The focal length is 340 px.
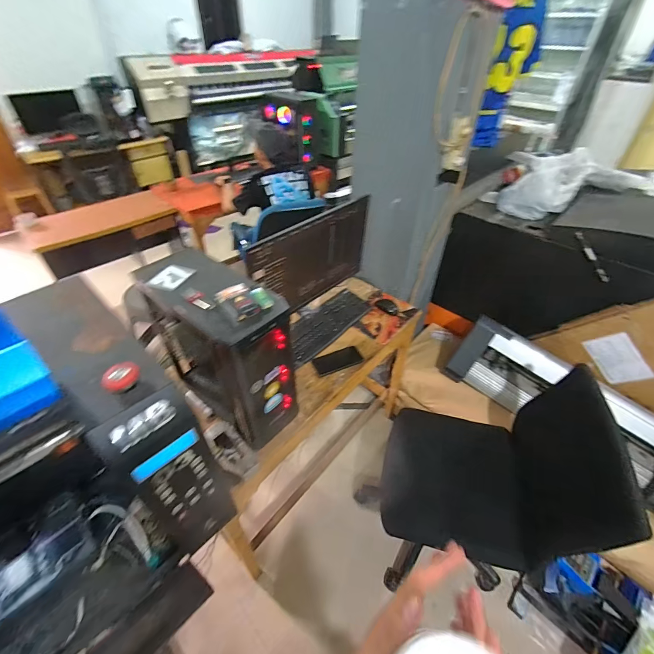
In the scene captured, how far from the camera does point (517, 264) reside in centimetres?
159.3

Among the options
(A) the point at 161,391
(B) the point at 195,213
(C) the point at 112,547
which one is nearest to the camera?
(A) the point at 161,391

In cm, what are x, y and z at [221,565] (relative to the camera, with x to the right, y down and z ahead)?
(-43.0, 97.0, 136.7)

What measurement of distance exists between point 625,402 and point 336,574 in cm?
135.3

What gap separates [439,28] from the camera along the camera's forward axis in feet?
3.038

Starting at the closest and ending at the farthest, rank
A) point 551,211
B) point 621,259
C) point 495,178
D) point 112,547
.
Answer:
point 112,547 < point 621,259 < point 551,211 < point 495,178

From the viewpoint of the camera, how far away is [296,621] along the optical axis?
1294 mm

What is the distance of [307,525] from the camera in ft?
4.902

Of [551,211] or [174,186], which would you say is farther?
[174,186]

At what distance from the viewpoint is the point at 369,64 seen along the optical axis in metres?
1.079

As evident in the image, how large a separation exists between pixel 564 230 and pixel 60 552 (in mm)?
1808

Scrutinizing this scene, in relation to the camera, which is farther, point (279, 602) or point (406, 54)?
point (279, 602)

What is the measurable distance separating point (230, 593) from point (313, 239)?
1352 millimetres

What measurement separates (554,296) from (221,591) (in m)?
1.830

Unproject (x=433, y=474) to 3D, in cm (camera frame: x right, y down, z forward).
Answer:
(43.0, 60.0, 136.4)

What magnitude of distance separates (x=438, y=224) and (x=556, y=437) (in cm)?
86.6

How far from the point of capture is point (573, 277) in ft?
4.611

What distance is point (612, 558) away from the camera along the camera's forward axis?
134.0 cm

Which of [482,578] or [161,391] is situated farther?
[482,578]

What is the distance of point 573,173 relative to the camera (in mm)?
1497

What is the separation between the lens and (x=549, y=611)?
1.220 metres

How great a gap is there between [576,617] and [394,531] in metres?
0.604

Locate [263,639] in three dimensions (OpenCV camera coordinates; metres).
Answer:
(-0.228, 1.115, 1.199)
